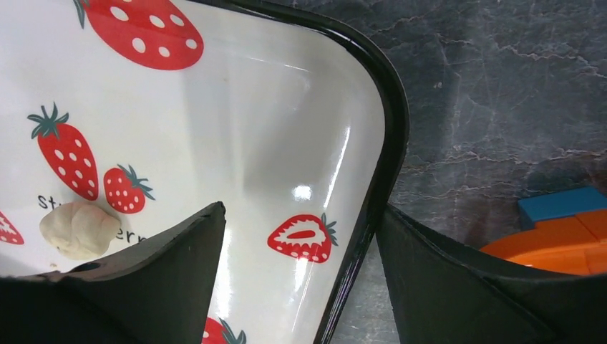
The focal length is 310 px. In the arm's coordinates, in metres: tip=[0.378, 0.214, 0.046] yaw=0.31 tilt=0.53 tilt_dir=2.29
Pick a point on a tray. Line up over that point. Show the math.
Tray: at (232, 100)
Where the gripper would land: (311, 183)
Gap right in the picture ≈ -0.043 m
Gap up in the picture ≈ 0.045 m
Picture right, in the arm's axes = (cos(yaw), sin(yaw)) = (cos(0.31), sin(0.31)) = (0.952, 0.305)
Picture up, in the arm's axes = (-sin(yaw), cos(yaw)) = (-0.305, 0.952)
Move = gap right × picture right + gap up × picture up = -0.043 × (0.952, 0.305) + 0.045 × (-0.305, 0.952) = (-0.055, 0.030) m
New position = tip + move = (0.378, 0.214) + (-0.055, 0.030) = (0.323, 0.244) m
Distance to move = √((-0.055)² + 0.030²) = 0.063 m
Lined up before moving (within 0.02 m)? 0.063 ≥ 0.02, so no
